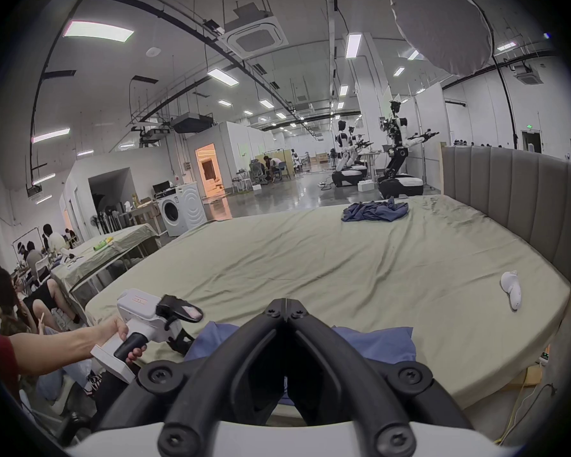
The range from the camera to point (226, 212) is 4.15 meters.
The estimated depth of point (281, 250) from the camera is 0.72 meters.
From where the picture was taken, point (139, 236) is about 1.49 meters away.
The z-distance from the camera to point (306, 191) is 4.42 meters.
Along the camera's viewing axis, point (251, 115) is 7.13 meters out.
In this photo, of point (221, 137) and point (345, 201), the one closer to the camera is point (345, 201).
